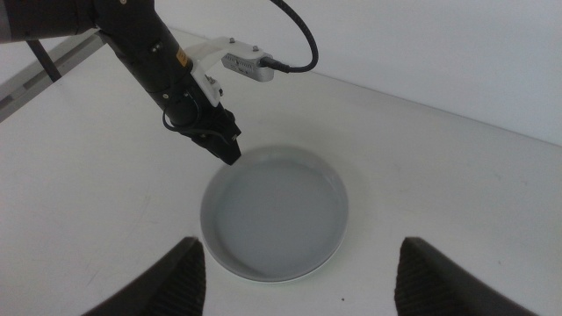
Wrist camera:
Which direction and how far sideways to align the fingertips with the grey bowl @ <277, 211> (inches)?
I'd say 0.5 inches left.

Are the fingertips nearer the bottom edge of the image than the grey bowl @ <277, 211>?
Yes.

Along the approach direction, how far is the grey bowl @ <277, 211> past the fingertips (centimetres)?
About 36.0 centimetres.

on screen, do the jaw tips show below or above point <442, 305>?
The jaw tips appear above point <442, 305> in the image.

